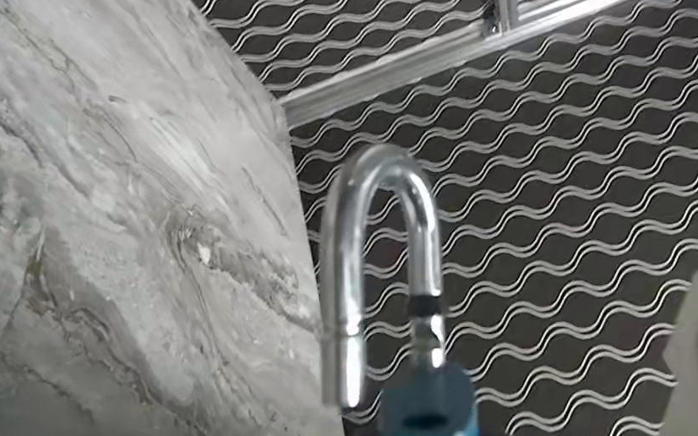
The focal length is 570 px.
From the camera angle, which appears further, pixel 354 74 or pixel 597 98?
pixel 354 74

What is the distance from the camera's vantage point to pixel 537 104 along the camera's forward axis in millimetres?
843

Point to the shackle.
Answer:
(348, 255)

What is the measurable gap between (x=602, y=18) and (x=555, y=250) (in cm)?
38.0

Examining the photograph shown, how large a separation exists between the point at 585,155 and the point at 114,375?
654 mm

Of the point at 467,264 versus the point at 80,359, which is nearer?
the point at 80,359

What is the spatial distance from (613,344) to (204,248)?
50.7 centimetres

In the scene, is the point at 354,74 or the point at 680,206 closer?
the point at 680,206

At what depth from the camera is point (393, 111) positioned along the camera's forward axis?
3.044ft

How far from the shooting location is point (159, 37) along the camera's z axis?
0.583 meters

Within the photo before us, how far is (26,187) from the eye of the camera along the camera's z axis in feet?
1.198

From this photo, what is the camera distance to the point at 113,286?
0.417 meters

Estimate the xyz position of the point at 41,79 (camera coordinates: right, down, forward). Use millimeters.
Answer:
(-197, -88, 404)

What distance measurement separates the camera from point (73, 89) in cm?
43.2

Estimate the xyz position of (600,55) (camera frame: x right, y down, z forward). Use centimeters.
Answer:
(40.2, -24.3, 83.1)

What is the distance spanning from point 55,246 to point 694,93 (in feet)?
2.637

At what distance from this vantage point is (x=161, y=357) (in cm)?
44.3

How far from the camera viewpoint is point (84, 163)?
42.0 cm
